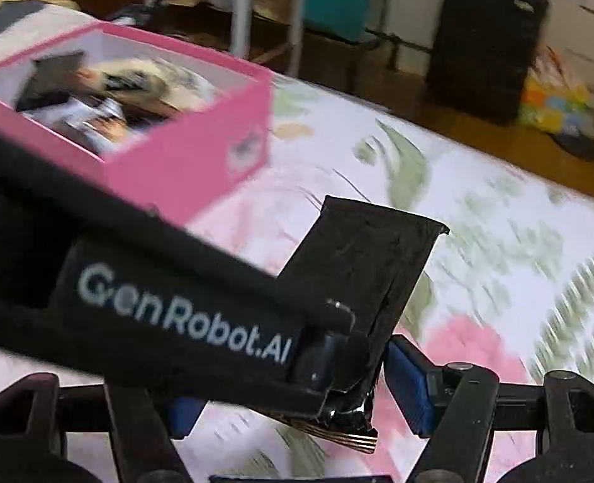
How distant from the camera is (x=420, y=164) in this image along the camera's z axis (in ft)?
1.742

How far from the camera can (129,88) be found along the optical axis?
0.377 m

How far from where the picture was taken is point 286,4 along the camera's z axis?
1.526 m

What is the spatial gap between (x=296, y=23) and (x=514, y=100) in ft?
2.659

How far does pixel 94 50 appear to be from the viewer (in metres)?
0.542

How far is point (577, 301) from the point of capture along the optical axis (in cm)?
38.4

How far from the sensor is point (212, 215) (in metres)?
0.438

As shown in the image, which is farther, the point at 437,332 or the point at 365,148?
the point at 365,148

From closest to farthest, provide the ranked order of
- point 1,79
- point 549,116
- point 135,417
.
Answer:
point 135,417 < point 1,79 < point 549,116

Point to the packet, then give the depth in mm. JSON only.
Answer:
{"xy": [368, 264], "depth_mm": 182}

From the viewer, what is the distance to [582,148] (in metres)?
1.531

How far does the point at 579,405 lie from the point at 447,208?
0.410 m

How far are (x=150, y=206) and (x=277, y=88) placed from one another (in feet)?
1.133

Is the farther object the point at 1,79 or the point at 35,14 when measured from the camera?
the point at 35,14

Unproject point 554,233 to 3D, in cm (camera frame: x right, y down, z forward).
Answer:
(27.9, -0.8, 45.8)

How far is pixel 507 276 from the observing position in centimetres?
40.3

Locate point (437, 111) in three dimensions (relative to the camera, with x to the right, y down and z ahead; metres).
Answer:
(0.507, -0.470, 1.602)

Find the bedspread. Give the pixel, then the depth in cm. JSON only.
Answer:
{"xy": [557, 283], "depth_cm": 40.1}
